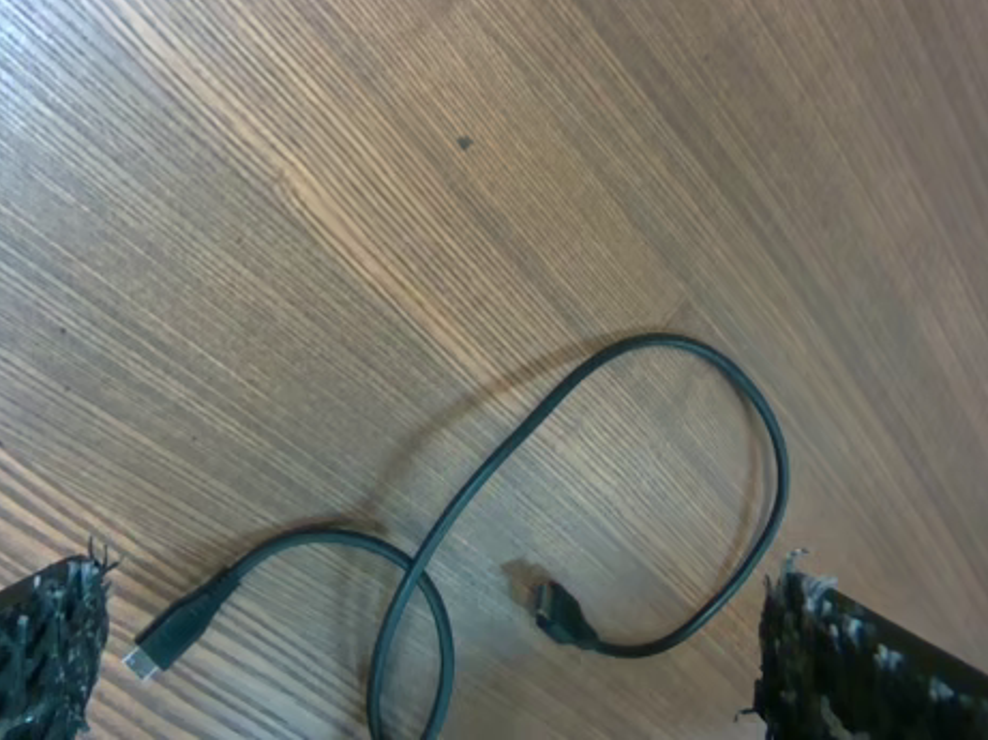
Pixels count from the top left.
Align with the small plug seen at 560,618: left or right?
Right
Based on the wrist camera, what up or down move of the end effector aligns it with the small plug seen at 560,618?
Down by 182 millimeters
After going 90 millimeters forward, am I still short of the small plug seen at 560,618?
Yep
